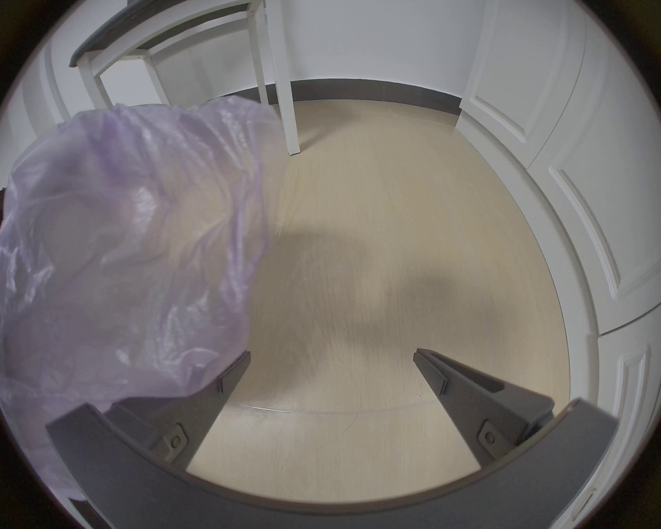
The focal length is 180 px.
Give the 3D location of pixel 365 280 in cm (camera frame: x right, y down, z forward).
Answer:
(4.8, 2.1, 24.2)

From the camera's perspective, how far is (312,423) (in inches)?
6.51

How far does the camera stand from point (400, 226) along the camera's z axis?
11.10 inches

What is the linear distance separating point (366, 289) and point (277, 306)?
0.121m

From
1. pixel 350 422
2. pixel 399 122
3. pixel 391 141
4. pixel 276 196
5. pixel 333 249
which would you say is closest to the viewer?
pixel 350 422

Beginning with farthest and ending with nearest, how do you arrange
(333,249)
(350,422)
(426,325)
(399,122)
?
(399,122)
(333,249)
(426,325)
(350,422)

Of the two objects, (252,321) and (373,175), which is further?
(373,175)

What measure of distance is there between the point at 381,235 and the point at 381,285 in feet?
0.271

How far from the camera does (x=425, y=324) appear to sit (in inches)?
8.35

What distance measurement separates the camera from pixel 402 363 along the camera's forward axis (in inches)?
7.61

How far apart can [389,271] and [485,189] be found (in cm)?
37.0

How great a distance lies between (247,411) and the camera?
0.554 ft

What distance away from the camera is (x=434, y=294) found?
0.229m

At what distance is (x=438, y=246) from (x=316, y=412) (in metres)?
0.295

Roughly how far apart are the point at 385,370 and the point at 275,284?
7.16 inches

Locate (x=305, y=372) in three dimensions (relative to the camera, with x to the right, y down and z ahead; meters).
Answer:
(-0.030, 0.128, 0.193)

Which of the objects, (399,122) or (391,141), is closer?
(391,141)

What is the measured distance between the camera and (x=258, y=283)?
0.245 m

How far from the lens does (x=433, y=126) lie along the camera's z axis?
1.576 feet

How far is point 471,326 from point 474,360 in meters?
0.049

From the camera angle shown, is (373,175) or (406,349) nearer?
(406,349)

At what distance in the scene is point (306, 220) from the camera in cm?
29.0

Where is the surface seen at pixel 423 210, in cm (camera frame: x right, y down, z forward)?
(17.3, -10.0, 29.7)
